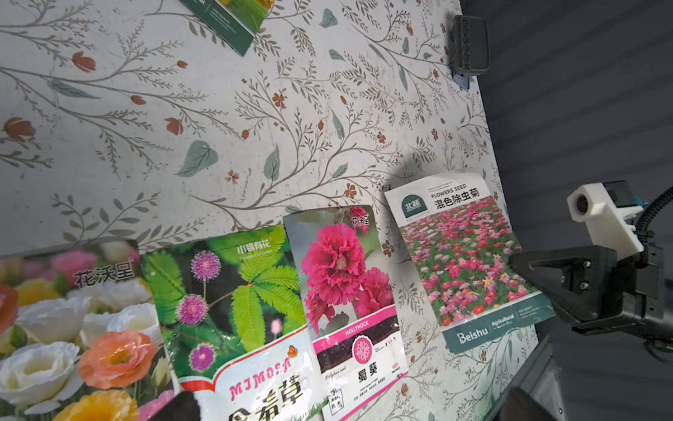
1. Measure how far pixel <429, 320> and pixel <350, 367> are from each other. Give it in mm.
139 millimeters.
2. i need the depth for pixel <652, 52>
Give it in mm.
475 millimeters.
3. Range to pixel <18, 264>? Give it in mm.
157 millimeters.
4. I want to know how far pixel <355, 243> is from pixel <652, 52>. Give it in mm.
564 millimeters.
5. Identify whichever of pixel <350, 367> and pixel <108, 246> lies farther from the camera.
Pixel <350, 367>.
